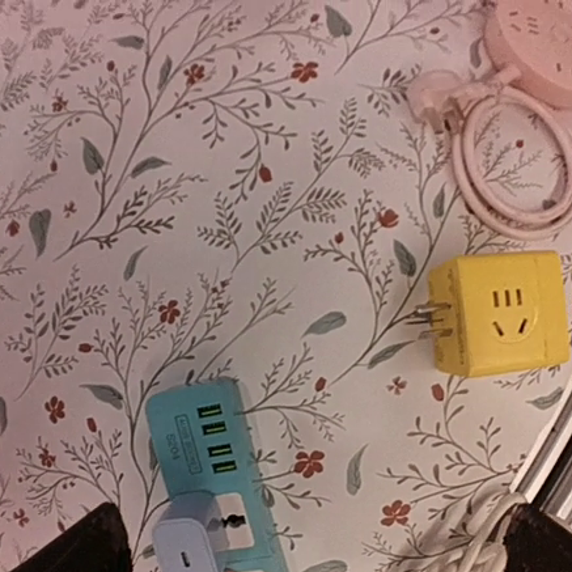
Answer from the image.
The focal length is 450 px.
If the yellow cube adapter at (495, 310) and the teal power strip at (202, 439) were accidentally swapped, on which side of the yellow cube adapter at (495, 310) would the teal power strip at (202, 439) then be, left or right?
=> Right
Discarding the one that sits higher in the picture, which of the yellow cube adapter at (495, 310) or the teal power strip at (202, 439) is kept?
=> The teal power strip
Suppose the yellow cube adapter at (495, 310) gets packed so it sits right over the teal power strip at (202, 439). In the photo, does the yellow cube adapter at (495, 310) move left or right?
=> Left
